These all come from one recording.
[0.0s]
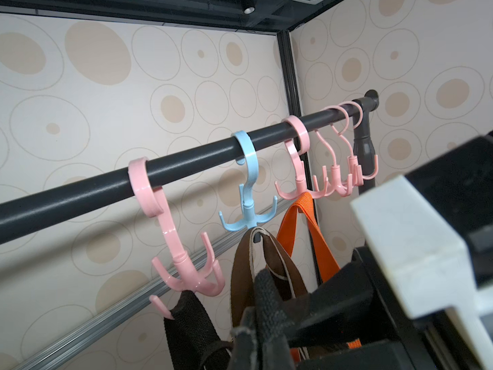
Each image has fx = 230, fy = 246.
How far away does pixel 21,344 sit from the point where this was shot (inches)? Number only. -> 15.8
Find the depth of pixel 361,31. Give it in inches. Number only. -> 23.0
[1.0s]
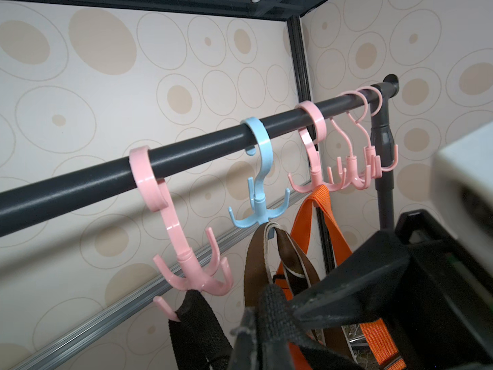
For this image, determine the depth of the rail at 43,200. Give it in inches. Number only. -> 4.5
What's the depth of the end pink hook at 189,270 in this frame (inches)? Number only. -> 6.7
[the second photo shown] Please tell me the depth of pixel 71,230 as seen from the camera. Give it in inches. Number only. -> 16.7
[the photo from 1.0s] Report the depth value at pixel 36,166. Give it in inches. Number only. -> 15.5
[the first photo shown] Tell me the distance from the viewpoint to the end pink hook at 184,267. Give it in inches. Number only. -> 7.1
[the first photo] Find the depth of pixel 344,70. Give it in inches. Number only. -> 25.4
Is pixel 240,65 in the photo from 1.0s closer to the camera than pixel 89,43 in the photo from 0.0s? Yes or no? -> no
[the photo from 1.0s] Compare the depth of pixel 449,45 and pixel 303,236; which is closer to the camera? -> pixel 303,236
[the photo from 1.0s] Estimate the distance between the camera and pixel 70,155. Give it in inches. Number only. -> 16.5
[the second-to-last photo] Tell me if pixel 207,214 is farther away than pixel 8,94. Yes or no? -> yes
